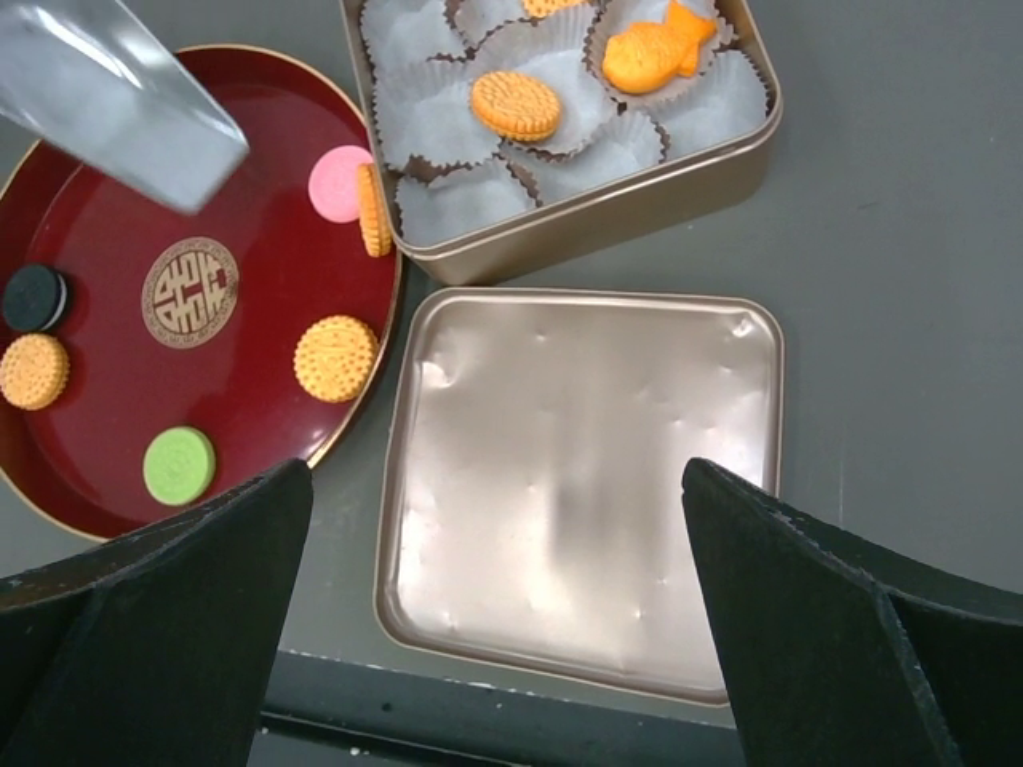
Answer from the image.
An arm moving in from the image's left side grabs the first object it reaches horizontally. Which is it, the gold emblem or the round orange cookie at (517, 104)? The gold emblem.
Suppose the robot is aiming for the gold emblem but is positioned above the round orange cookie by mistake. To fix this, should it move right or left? Left.
